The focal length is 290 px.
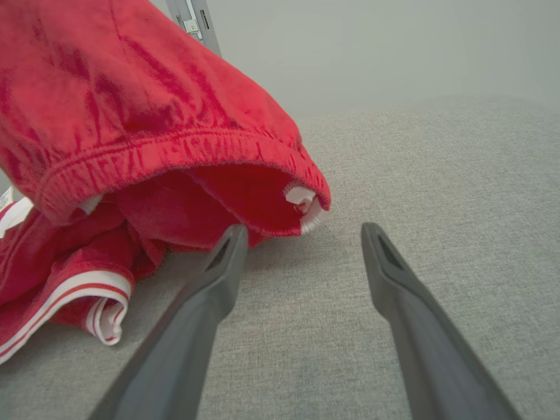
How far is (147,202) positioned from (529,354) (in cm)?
22.2

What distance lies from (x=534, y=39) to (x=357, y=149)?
63.7 centimetres

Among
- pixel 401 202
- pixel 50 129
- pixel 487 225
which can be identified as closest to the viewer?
pixel 50 129

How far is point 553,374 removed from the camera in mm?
126

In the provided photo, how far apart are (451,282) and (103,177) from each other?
0.632 ft

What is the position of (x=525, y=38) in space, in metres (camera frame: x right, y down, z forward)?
(0.538, -0.377, 0.586)

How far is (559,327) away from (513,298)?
0.077 ft

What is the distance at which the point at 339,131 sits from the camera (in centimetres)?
34.5

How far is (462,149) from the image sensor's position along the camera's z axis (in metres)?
0.271

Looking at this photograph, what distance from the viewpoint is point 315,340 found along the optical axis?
159 millimetres

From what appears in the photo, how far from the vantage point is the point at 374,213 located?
221 millimetres

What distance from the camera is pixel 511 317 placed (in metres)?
0.148

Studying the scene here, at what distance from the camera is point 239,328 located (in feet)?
0.562

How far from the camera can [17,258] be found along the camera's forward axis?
0.556 feet

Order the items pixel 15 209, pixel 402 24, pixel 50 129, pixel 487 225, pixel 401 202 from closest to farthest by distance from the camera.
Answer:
pixel 50 129, pixel 487 225, pixel 401 202, pixel 15 209, pixel 402 24

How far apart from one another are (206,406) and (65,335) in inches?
4.49

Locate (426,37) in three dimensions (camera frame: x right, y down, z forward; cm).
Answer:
(31.8, -37.3, 60.0)

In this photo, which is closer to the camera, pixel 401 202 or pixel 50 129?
pixel 50 129

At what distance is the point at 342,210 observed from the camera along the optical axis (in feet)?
0.753

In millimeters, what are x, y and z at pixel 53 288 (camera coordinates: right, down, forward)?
(-132, 46, 170)

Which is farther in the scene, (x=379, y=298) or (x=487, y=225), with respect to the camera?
(x=487, y=225)

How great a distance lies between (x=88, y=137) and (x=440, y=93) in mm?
754

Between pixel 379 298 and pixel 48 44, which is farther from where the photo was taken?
pixel 48 44
